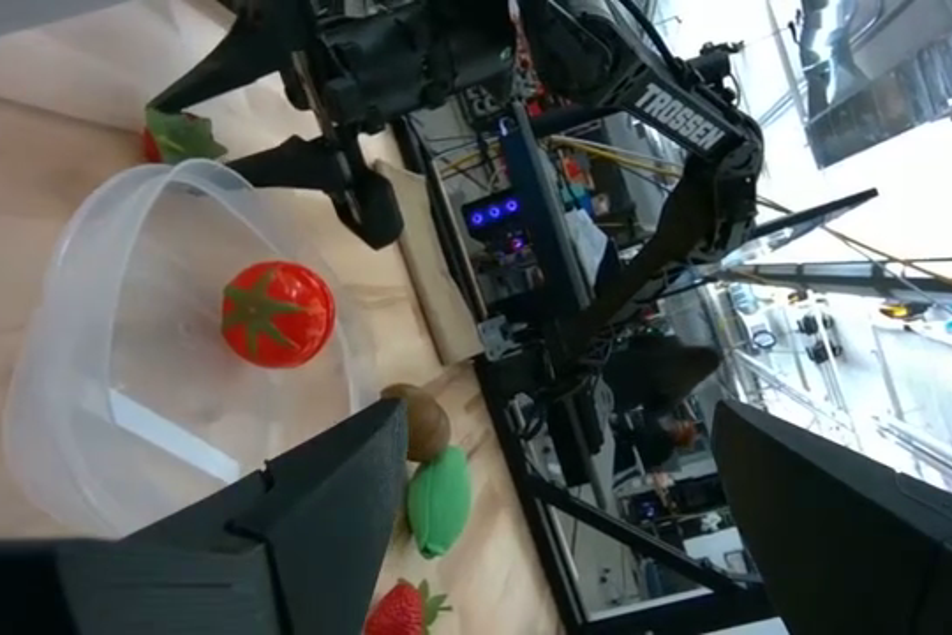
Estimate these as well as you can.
A scanner reads this picture one horizontal line at a time, beginning with the top line. Which of the red tomato seen at (x=277, y=325) or the green pod does it reach first?
the red tomato
Would the camera flash's light be stronger by the time it reached the green pod than at the red tomato seen at (x=277, y=325)?
no
A person facing the same way as the camera: which side of the red tomato seen at (x=277, y=325) is the green pod on for them, right or left?
right
Flicking between left and right images of a stereo camera here, which would appear to jump less: the green pod or the red tomato seen at (x=277, y=325)?
the green pod
Would light from a torch held at the green pod have to travel left or right across the picture to reach the red tomato seen at (x=277, y=325)?
left
In pixel coordinates where y counts downward from the top row, which of the green pod or the red tomato seen at (x=277, y=325) has the smaller y value?
the red tomato
